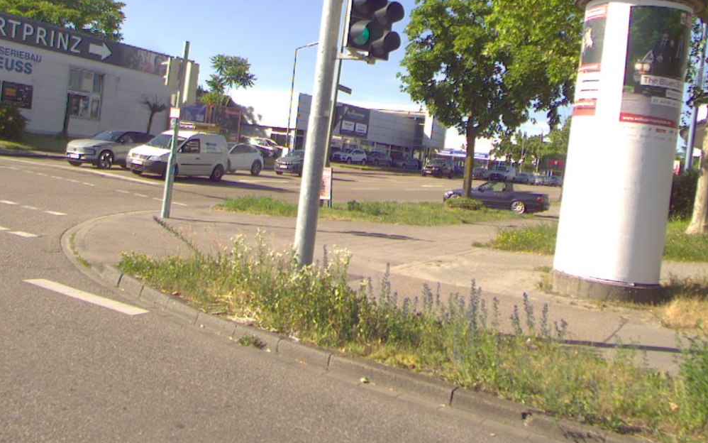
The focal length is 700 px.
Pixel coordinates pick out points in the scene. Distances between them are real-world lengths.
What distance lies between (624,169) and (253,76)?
45.0m

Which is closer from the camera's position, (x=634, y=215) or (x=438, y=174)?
(x=634, y=215)

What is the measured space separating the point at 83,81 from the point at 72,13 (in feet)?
72.8

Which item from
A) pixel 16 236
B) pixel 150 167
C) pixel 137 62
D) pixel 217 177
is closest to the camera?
pixel 16 236

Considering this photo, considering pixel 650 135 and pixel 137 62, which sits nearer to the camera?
pixel 650 135

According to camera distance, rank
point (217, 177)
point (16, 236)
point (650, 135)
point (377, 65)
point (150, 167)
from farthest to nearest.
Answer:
point (217, 177)
point (150, 167)
point (16, 236)
point (650, 135)
point (377, 65)

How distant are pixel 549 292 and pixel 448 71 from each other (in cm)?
1728

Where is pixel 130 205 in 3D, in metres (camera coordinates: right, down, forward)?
(-5.20, -0.35, 16.05)

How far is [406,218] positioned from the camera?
19.9 meters

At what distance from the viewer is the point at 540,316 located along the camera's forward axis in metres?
8.14

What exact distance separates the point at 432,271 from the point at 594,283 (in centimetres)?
231

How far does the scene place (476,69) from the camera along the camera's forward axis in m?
24.6

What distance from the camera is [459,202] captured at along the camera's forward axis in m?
26.2

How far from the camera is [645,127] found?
29.8 ft

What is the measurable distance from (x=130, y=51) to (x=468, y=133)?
2574cm

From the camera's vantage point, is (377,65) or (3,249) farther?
(3,249)

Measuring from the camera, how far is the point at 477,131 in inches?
1024

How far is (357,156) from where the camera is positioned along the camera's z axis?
6946 centimetres

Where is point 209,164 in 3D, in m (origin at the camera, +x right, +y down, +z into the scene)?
(-5.52, -2.10, 26.45)

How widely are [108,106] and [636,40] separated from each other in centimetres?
3845

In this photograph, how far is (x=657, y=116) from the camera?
357 inches

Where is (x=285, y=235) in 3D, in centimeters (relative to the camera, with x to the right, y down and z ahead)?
(-129, 24, 1306)

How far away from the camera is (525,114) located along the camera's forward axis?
2664 cm
